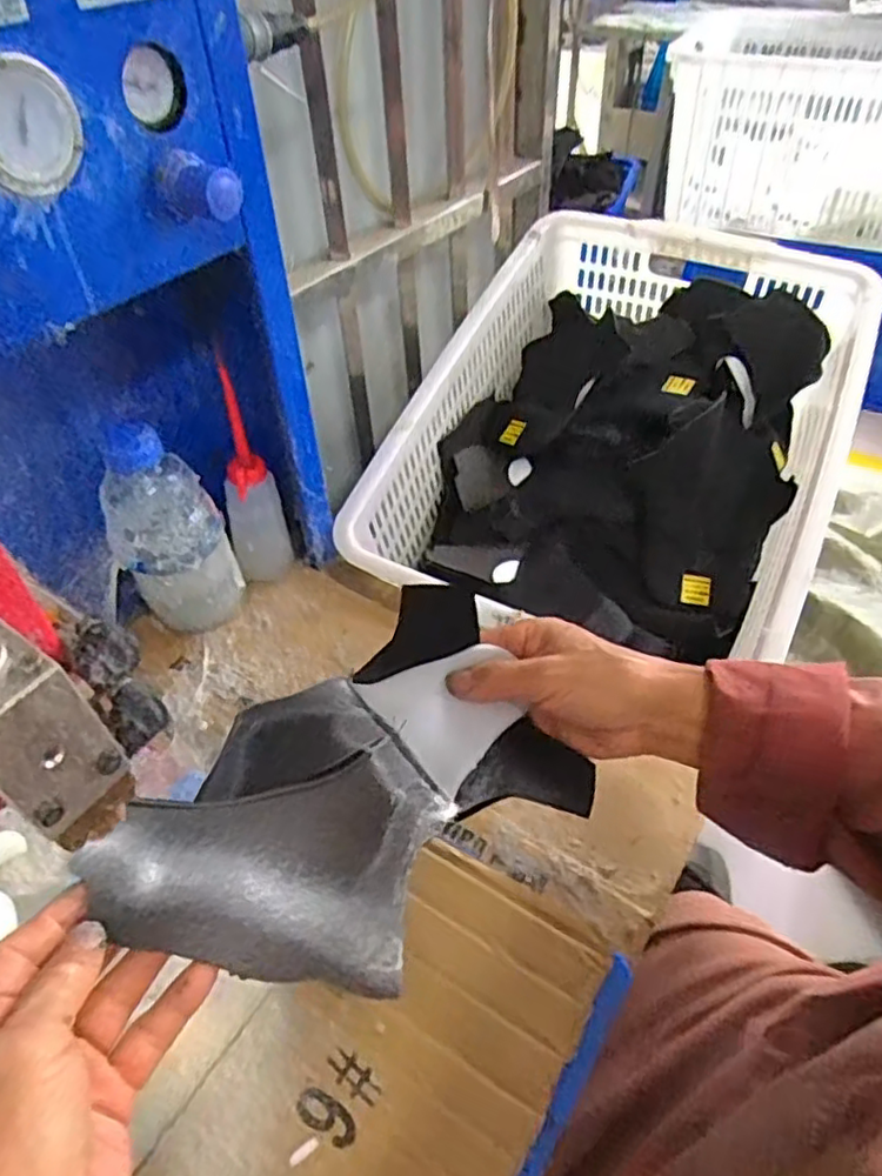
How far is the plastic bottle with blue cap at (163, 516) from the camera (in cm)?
61.4
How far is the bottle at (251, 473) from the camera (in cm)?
64.2
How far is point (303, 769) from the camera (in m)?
0.369
